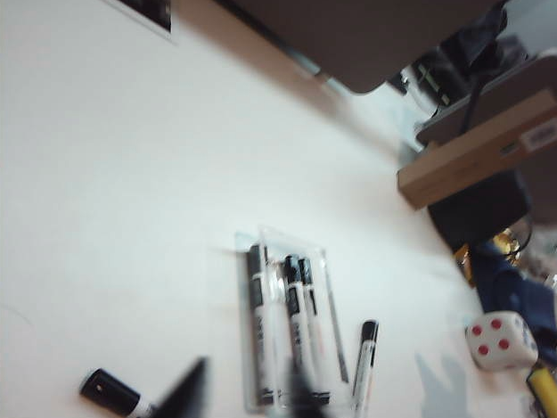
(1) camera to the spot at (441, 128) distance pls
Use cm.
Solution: Estimated at 92 cm.
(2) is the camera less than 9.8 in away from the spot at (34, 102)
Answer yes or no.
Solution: No
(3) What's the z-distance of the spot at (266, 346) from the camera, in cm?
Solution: About 34 cm.
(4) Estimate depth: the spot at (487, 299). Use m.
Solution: It's about 0.83 m away.
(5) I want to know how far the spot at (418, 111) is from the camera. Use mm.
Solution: 1207 mm.
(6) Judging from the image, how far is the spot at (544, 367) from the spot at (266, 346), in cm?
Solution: I get 73 cm.
